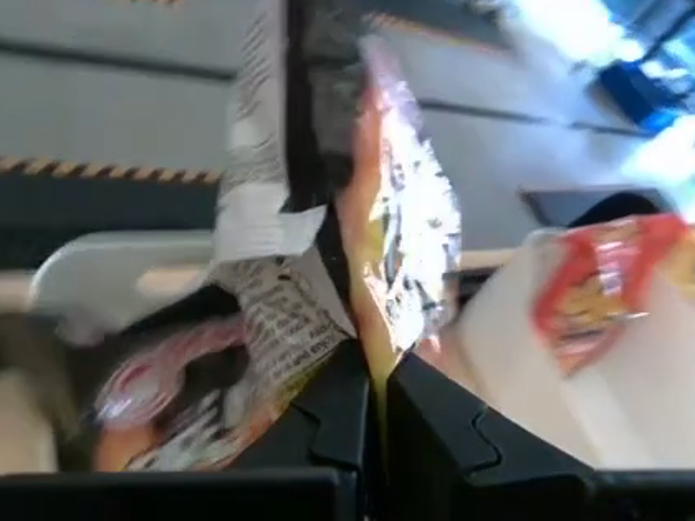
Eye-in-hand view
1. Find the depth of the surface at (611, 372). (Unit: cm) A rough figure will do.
40 centimeters
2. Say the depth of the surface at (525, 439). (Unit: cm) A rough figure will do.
7 centimeters
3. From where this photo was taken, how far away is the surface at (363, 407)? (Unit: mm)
75 millimeters
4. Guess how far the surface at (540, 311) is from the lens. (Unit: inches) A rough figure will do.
12 inches
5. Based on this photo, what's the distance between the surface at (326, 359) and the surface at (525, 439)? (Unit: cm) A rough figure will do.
4 centimeters
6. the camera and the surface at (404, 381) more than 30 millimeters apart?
Yep
